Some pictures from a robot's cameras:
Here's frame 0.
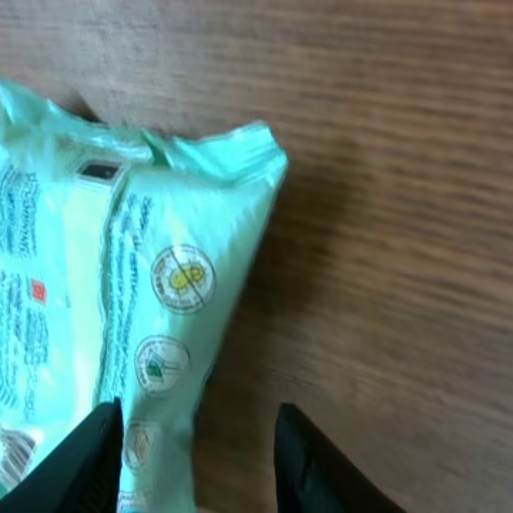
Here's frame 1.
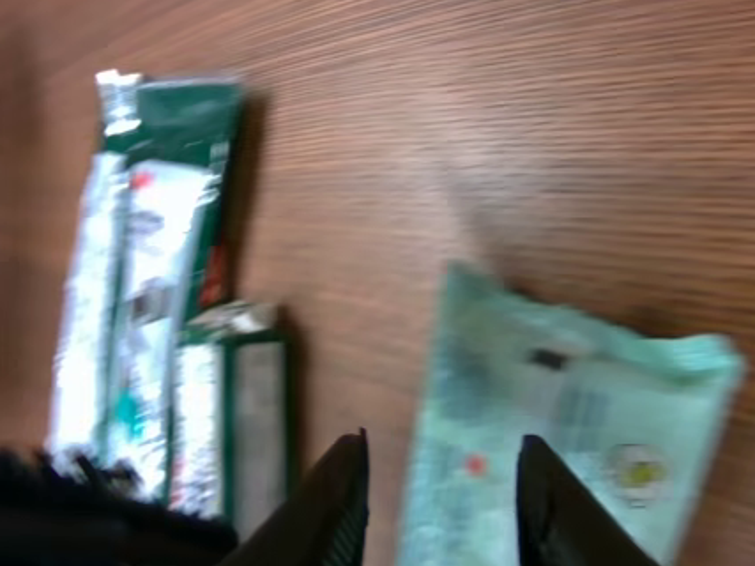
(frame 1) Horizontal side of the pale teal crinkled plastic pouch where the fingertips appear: left
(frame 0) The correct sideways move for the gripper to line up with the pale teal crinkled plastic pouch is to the left.
